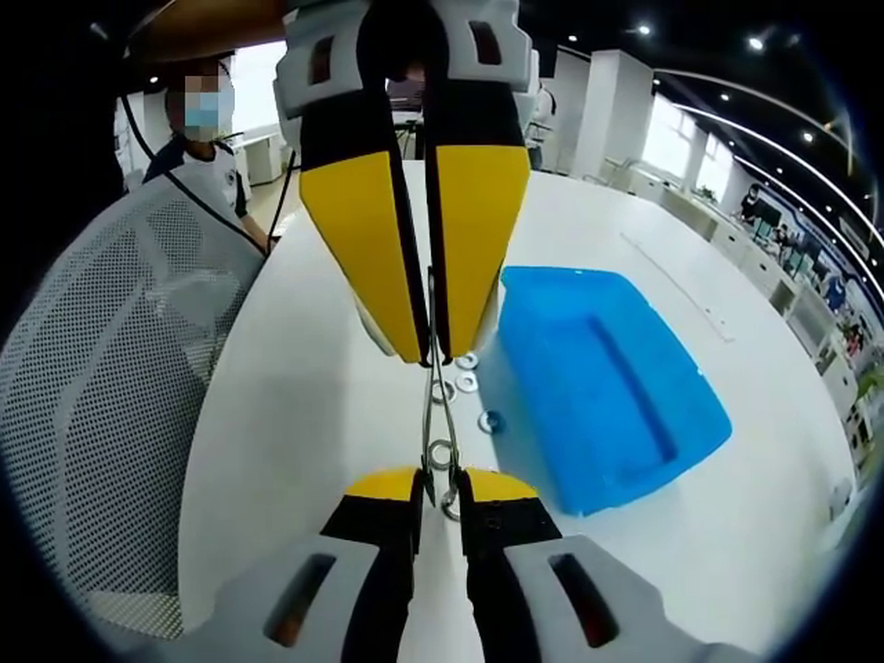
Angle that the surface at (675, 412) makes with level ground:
84 degrees
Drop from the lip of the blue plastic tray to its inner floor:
1.9 inches
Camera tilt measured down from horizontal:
43 degrees
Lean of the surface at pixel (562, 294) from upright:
5 degrees
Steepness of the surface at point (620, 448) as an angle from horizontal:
1 degree
